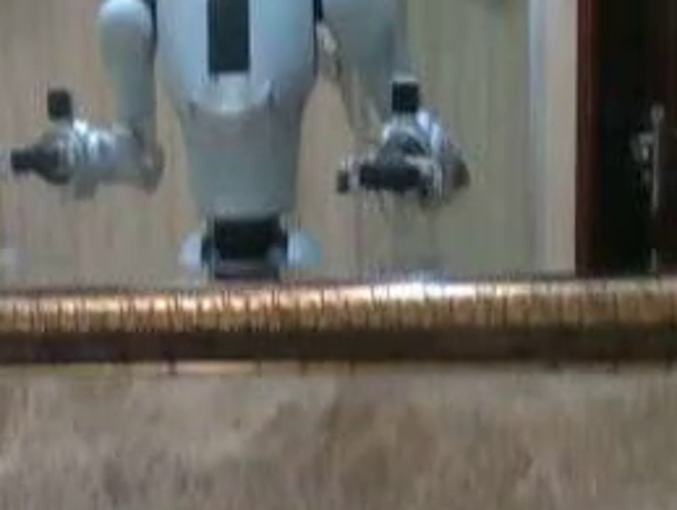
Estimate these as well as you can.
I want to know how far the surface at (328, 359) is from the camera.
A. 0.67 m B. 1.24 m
A
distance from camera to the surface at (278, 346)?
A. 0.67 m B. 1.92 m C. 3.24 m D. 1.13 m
A
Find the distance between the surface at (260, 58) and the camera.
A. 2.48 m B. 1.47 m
B
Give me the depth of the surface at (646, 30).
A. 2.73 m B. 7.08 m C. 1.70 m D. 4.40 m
C
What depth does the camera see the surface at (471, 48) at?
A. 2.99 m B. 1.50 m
A
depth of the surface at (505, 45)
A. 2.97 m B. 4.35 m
A
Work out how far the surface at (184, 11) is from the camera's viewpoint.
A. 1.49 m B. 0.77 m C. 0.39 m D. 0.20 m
A
